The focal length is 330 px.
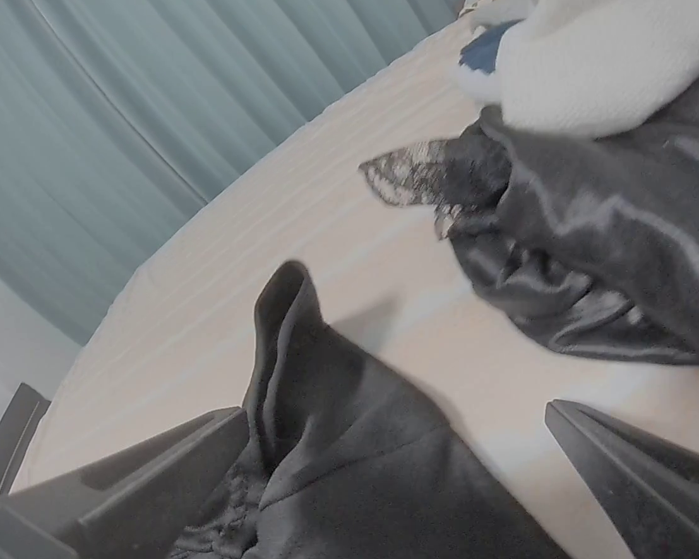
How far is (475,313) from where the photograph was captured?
0.132m

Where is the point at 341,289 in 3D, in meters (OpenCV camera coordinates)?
(-0.005, 0.006, 0.209)

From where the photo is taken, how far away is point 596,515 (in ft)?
0.205

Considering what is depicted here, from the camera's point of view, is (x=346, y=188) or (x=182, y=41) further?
(x=182, y=41)

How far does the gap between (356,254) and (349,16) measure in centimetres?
124.5

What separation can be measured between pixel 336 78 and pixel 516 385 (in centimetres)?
133.6

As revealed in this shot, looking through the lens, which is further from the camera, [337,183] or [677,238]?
[337,183]

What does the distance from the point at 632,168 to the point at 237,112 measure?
4.637 feet

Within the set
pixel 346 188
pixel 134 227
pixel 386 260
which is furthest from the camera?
pixel 134 227

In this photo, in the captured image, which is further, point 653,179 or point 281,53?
point 281,53

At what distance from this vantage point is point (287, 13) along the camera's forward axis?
989mm

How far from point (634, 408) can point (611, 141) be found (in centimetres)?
9.0

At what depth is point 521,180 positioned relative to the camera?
0.289 ft

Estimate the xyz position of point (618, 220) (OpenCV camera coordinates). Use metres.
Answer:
(0.069, -0.014, 0.067)

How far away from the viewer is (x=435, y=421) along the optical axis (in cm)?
10.2

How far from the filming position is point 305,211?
0.359 m

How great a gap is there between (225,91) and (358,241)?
4.171 ft

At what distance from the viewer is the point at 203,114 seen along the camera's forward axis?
120.4cm

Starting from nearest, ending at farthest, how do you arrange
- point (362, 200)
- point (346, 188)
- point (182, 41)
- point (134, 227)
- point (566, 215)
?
point (566, 215)
point (362, 200)
point (346, 188)
point (182, 41)
point (134, 227)

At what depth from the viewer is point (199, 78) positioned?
1.112 m

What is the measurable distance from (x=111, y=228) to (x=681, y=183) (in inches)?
77.48

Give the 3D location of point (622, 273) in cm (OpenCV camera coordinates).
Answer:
(7.2, 0.0, 6.9)

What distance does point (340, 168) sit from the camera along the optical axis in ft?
1.264
